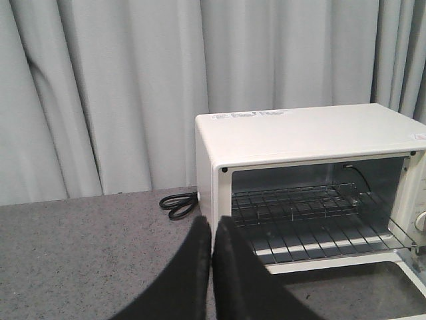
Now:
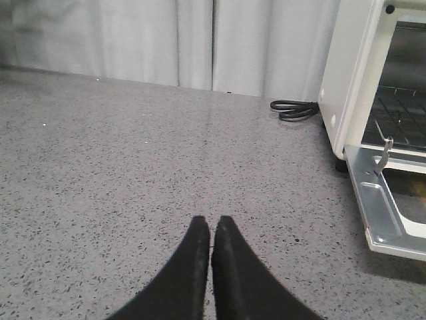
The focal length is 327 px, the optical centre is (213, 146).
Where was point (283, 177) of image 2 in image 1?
hidden
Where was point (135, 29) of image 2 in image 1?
[9, 158]
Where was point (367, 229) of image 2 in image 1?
out of view
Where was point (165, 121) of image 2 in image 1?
[62, 258]
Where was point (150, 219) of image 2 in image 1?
out of view
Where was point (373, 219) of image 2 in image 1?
out of view
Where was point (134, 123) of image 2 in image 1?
[31, 273]
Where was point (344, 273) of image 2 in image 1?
out of view
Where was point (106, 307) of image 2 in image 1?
out of view
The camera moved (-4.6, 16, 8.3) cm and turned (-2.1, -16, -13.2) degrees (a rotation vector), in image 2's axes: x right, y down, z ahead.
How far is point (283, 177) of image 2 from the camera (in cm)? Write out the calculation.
In image 1: hidden, so can't triangulate
Estimated depth ≈ 38.6 cm
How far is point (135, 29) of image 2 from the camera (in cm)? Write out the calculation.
In image 1: (9, 158)
Lens distortion: small
Corrected for the turn = (9, 158) rotated by (2.1, 16, 13.2) degrees = (122, 114)
Parallax in y = 114 - 29 = 85 px
Pixels from centre = 114 - 146 = -32 px
Depth = (focal length * move down - pixels from centre * move ahead) / parallax = (327 * 16 - (-32) * 8.3) / 85 = (5232 - (-265.6)) / 85 = 5497.6 / 85 = 64.7 cm
